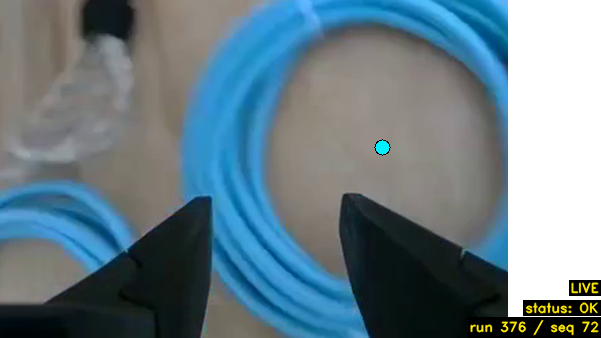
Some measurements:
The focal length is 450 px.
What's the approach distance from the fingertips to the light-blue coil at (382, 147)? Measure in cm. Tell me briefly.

The light-blue coil at (382, 147): 5.5 centimeters.

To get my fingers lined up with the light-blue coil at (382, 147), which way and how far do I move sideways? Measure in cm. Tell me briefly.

Approximately 4.4 centimeters to the right.

